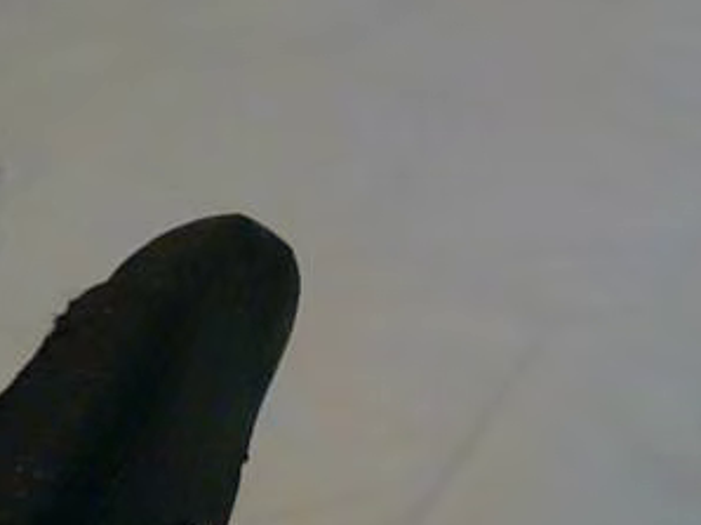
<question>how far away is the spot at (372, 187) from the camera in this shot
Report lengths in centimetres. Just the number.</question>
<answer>39.7</answer>
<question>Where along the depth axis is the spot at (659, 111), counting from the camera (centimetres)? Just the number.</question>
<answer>40.2</answer>
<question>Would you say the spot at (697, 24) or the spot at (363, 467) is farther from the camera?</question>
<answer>spot at (697, 24)</answer>
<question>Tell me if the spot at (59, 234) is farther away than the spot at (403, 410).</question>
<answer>yes</answer>
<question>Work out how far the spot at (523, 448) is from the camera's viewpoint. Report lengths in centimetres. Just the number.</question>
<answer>30.1</answer>
